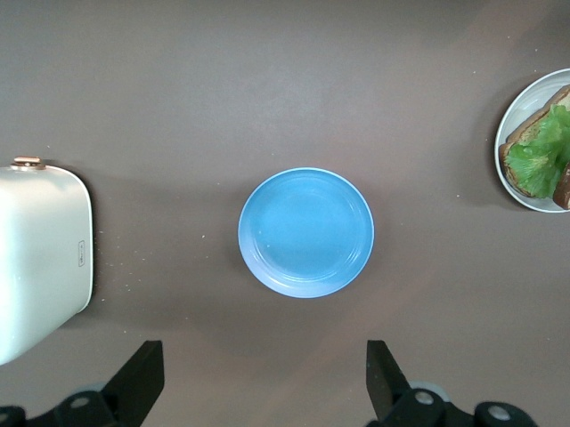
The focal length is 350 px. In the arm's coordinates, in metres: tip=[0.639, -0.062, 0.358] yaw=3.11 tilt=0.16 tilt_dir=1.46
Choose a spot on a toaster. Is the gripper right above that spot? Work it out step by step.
Toaster: at (46, 217)
Where the gripper would land: (283, 200)
Error right in the image ≈ -0.284 m
Error up in the image ≈ 0.006 m, after correcting for the viewing angle (in raw pixels, the point is below the landing spot)
Image right, in the arm's axes = (cos(yaw), sin(yaw)) = (cos(3.11), sin(3.11)) = (-1.000, 0.032)
Image up, in the arm's axes = (-sin(yaw), cos(yaw)) = (-0.032, -1.000)
Move = error right × image right + error up × image up = -0.284 × (-1.000, 0.032) + 0.006 × (-0.032, -1.000) = (0.284, -0.015) m
New position = tip + move = (0.639, -0.062) + (0.284, -0.015) = (0.923, -0.077) m
Length of the move = √(0.284² + (-0.015)²) = 0.284 m
Lined up (within 0.02 m)? 0.284 ≥ 0.02, so no
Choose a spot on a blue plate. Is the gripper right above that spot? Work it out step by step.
Blue plate: at (305, 230)
Where the gripper would land: (283, 200)
Error right in the image ≈ 0.033 m
Error up in the image ≈ -0.048 m
Image right, in the arm's axes = (cos(yaw), sin(yaw)) = (cos(3.11), sin(3.11)) = (-1.000, 0.032)
Image up, in the arm's axes = (-sin(yaw), cos(yaw)) = (-0.032, -1.000)
Move = error right × image right + error up × image up = 0.033 × (-1.000, 0.032) + (-0.048) × (-0.032, -1.000) = (-0.031, 0.049) m
New position = tip + move = (0.639, -0.062) + (-0.031, 0.049) = (0.608, -0.013) m
Length of the move = √((-0.031)² + 0.049²) = 0.058 m
Lined up (within 0.02 m)? 0.058 ≥ 0.02, so no
